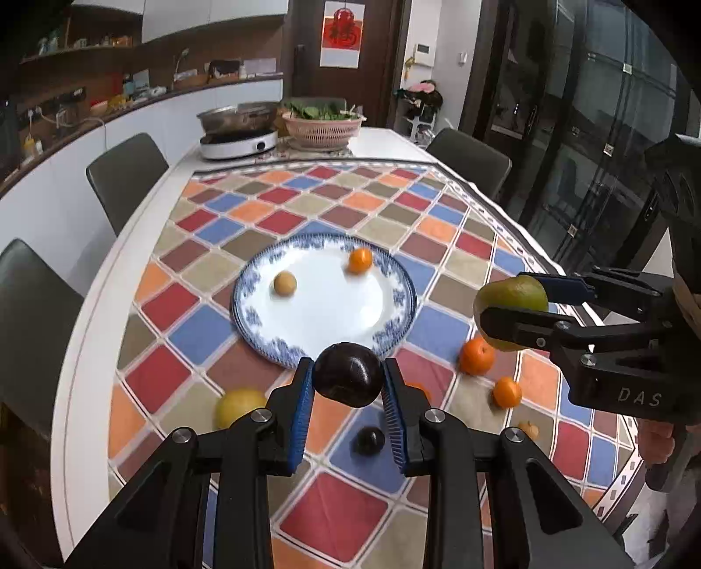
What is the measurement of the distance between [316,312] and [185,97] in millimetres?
1910

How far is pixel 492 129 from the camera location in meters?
1.562

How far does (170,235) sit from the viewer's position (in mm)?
394

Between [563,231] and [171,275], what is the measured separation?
5.333ft

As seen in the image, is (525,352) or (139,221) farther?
(139,221)

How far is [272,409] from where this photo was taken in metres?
0.079

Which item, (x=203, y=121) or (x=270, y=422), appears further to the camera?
(x=203, y=121)

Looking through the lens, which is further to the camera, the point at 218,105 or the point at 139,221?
the point at 218,105

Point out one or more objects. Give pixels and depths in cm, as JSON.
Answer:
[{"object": "blue-rimmed white plate", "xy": [259, 333], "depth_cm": 26.8}, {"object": "small tan fruit", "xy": [285, 283], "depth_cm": 30.6}, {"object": "yellow fruit", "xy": [239, 407], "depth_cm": 18.1}, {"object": "dark plum", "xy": [348, 374], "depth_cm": 10.4}, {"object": "electric hotpot", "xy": [239, 129], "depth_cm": 59.3}, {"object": "chequered cloth", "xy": [333, 517], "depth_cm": 16.4}]

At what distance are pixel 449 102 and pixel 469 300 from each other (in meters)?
2.036

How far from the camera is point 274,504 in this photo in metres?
0.166

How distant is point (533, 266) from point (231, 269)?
522mm

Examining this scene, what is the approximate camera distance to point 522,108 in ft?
5.653

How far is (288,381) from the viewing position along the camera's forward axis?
9.75 inches

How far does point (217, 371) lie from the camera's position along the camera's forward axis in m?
0.245

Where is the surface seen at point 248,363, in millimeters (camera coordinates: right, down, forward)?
(-101, 67, 255)

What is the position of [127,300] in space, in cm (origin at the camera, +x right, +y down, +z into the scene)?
(-31.1, 0.4, 28.7)

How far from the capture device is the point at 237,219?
431 millimetres
